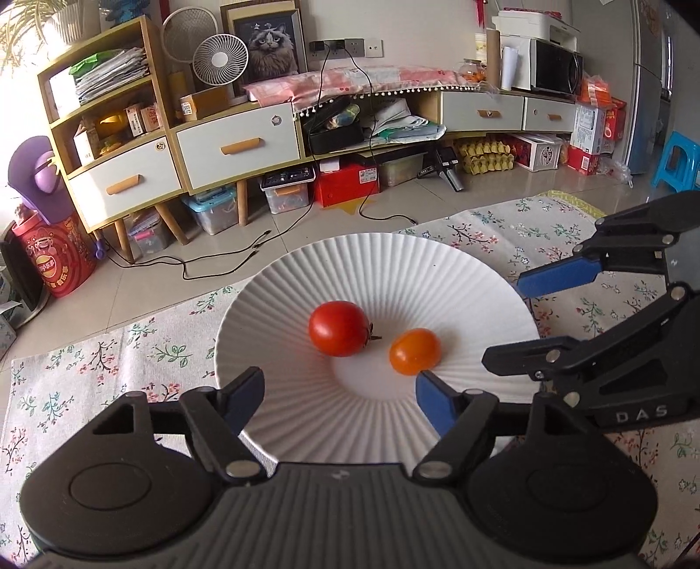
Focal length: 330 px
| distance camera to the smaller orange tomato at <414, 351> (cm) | 19.7 |
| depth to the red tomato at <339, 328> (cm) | 20.9 |
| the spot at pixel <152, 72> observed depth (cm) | 63.0 |
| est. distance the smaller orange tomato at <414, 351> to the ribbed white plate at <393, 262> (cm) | 9.4 |
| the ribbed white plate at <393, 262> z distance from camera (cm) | 26.7 |
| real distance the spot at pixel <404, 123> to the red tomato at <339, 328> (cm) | 105.0 |
